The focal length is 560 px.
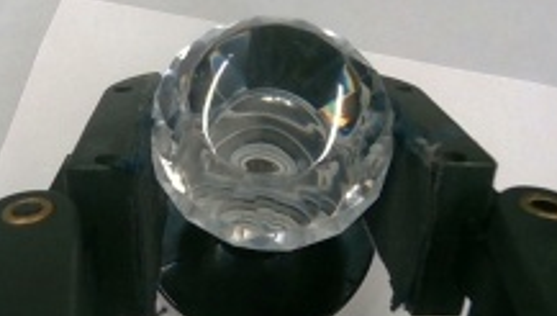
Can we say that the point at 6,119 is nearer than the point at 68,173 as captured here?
No

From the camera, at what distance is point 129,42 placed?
0.496 feet

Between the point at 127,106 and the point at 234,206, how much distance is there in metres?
0.026

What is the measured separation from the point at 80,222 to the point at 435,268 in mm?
53

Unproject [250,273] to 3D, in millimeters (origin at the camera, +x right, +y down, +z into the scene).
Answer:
(-6, 23, 108)

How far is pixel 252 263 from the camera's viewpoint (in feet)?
0.356

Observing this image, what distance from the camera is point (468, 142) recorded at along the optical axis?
88 mm

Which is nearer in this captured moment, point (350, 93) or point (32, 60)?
point (350, 93)

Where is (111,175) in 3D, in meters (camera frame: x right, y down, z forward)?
(-0.024, 0.003, 0.077)

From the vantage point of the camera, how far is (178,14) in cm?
15.6

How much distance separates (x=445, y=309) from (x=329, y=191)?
0.086 ft

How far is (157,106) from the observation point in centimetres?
9.2

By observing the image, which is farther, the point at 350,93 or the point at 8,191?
the point at 8,191

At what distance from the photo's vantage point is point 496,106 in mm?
154

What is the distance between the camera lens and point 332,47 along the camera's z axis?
9.5cm

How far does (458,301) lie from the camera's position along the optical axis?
90 millimetres

